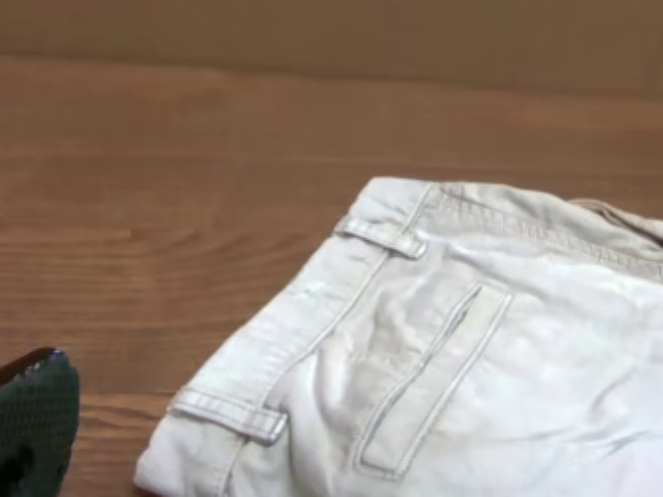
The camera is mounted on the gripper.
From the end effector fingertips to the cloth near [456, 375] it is 0.208 meters.
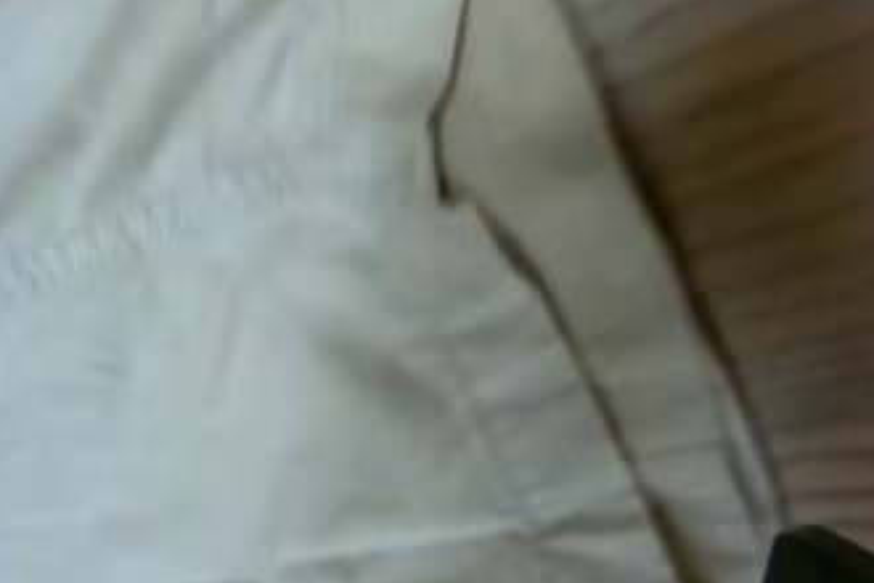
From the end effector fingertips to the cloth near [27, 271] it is 0.192 meters.
